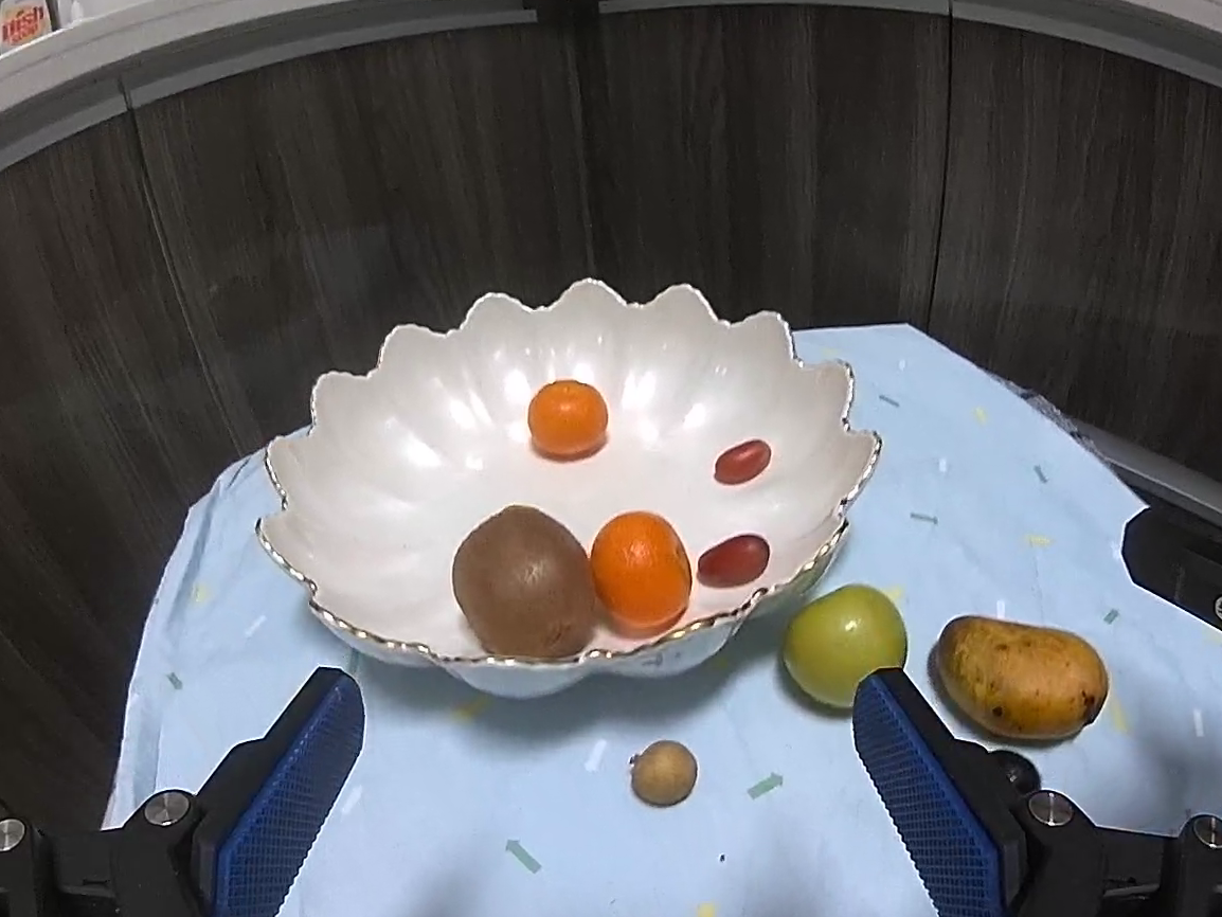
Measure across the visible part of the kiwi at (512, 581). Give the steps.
Real size ≈ 5.3 cm
Edge pixels: (452, 581), (592, 581)
Size in the image = 592 - 452 = 140 px
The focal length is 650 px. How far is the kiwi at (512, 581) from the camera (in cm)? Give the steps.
Distance = focal length × real size / size in the image = 650 × 5.3 / 140 = 24.6 cm
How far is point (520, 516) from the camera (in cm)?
24.7
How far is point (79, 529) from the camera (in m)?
0.372
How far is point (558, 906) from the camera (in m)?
0.184
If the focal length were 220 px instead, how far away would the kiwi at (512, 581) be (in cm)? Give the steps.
Distance = focal length × real size / size in the image = 220 × 5.3 / 140 = 8.3 cm
